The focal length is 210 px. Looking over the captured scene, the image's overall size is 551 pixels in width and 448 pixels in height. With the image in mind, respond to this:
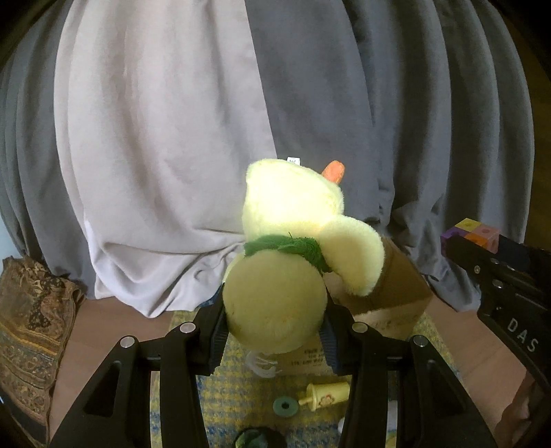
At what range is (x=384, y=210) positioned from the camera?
0.397 metres

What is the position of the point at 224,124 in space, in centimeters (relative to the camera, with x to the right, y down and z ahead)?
(-7.3, -16.5, 28.4)

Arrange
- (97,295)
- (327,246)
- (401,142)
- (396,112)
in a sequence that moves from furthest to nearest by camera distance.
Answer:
1. (97,295)
2. (401,142)
3. (396,112)
4. (327,246)

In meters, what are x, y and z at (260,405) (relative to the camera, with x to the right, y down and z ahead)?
(-0.017, 0.249, 0.234)

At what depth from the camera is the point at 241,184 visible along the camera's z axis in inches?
13.62

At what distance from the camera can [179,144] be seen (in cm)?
29.6

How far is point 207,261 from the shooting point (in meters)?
0.450

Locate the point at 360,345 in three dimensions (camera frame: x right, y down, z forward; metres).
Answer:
(0.032, 0.041, 0.065)

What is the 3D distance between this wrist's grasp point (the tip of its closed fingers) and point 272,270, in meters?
0.042

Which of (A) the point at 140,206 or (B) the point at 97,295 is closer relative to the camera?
(A) the point at 140,206

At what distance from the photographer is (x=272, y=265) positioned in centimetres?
9.4

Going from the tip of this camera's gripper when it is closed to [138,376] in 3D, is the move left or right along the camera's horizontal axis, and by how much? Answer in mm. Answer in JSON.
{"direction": "left", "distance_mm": 46}

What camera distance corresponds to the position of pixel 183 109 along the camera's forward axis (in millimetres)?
261

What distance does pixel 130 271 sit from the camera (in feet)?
1.121

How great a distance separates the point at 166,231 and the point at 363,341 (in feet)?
1.157

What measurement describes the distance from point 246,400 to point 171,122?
1.449 feet

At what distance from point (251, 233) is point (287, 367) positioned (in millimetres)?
228

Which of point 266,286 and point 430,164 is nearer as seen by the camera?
point 266,286

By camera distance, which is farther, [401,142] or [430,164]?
[401,142]

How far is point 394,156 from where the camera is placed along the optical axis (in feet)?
1.224

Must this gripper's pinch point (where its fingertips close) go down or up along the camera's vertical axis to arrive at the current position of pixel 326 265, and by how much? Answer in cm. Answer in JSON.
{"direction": "up", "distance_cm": 1.9}

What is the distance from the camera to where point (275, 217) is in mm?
114

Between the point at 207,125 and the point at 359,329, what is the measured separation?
0.311m

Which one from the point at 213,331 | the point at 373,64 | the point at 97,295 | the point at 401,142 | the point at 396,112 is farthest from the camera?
the point at 97,295

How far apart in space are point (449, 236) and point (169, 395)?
18.2 cm

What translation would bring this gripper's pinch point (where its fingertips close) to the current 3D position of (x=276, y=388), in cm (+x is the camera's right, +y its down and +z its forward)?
(0.5, 19.8, 12.7)

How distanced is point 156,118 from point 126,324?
42.5 centimetres
